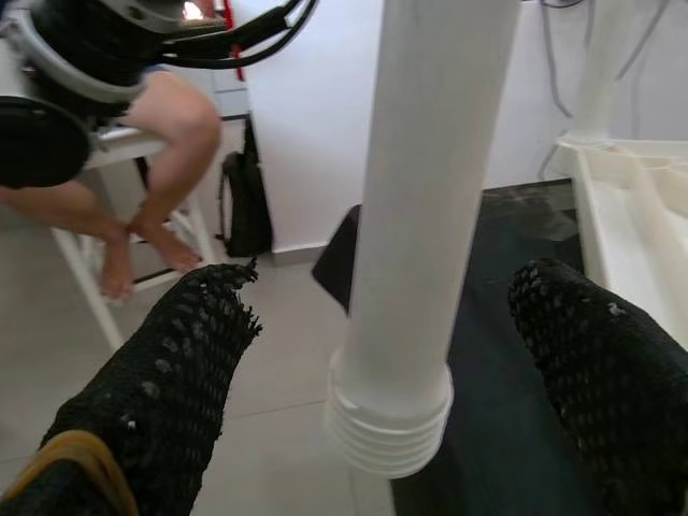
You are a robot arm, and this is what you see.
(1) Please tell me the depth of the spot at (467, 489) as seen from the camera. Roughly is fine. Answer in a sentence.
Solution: That's 0.21 meters.
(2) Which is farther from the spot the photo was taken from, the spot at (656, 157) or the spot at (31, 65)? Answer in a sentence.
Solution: The spot at (656, 157) sits farther back.
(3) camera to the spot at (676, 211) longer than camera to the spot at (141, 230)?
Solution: no
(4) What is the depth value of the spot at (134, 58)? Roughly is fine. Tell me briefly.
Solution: 0.23 meters or so.
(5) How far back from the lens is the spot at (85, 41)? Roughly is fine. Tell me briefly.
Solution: 0.22 meters or so.
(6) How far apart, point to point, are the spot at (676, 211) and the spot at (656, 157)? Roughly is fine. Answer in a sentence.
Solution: It comes to 0.10 meters.
